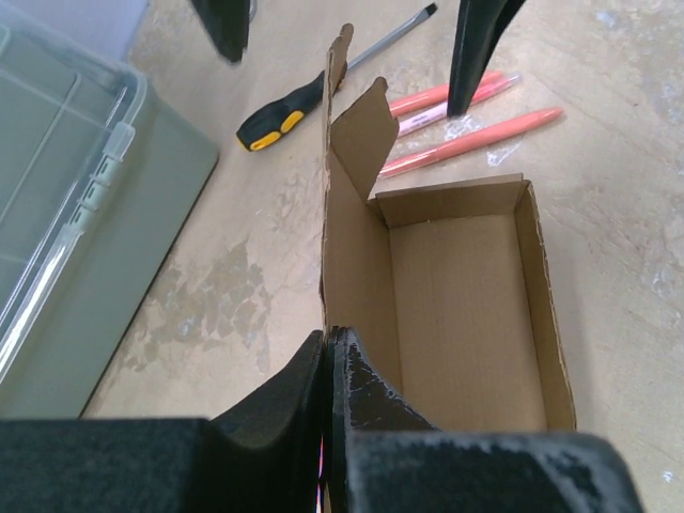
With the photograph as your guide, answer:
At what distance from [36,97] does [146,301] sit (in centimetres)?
20.3

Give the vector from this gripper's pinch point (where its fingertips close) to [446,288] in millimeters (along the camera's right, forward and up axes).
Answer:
(74, 164, 4)

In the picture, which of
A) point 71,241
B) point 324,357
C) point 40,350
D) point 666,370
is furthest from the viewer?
point 40,350

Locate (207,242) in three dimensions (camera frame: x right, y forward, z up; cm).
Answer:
(-12.2, 42.5, 1.3)

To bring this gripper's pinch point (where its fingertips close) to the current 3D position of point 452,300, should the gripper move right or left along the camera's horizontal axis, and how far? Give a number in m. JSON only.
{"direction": "right", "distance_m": 0.077}

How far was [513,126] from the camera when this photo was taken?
1.041 feet

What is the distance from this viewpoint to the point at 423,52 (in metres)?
0.372

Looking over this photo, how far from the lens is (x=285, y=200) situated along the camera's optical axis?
1.305 feet

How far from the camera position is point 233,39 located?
0.177 meters

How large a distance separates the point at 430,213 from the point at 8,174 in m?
0.277

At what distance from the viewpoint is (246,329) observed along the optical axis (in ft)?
1.263

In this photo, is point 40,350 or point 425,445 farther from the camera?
point 40,350

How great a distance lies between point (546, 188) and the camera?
30.7 cm

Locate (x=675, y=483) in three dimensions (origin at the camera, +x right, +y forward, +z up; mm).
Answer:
(183, 241, -125)

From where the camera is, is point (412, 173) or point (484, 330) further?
point (412, 173)

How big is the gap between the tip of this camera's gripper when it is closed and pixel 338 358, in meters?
0.026

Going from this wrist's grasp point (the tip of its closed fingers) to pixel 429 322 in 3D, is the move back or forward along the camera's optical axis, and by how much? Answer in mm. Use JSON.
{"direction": "forward", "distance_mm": 163}

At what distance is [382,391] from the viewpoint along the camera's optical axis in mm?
94

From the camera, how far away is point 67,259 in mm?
335

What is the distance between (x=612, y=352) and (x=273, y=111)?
1.021 ft

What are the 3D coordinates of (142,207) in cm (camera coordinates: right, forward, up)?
(-16.4, 38.4, 4.0)

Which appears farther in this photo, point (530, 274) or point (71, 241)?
point (71, 241)

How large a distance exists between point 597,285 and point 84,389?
1.424ft

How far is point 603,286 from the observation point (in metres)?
0.278

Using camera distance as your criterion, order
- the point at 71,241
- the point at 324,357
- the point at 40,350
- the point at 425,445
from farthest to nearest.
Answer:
the point at 40,350
the point at 71,241
the point at 324,357
the point at 425,445

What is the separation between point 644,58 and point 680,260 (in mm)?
139

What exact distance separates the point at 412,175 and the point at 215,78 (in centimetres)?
24.8
